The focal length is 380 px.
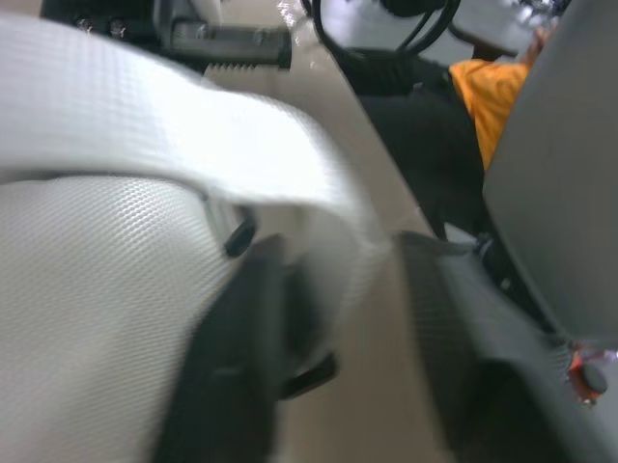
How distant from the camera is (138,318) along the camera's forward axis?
8.2 centimetres

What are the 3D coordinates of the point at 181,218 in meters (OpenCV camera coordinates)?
(-0.030, -0.002, 0.088)

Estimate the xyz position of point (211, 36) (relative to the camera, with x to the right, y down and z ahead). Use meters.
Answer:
(-0.039, -0.074, 0.146)

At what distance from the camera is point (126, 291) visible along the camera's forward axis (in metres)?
0.083

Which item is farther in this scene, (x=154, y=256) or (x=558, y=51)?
(x=558, y=51)

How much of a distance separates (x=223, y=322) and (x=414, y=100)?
3.051ft

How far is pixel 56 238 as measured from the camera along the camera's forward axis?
0.083 meters

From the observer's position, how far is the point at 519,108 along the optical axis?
254 mm

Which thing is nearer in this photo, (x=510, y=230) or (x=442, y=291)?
(x=442, y=291)

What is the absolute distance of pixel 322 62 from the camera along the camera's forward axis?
1.035 feet

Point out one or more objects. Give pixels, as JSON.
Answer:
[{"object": "white strap", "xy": [145, 124]}]

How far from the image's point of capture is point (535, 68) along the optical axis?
24.3 centimetres

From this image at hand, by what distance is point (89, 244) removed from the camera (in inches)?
3.26

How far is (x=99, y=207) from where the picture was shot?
3.34 inches

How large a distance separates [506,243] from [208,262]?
25.2 centimetres

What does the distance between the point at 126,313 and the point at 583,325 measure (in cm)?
25.8

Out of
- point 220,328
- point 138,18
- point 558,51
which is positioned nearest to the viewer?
point 220,328
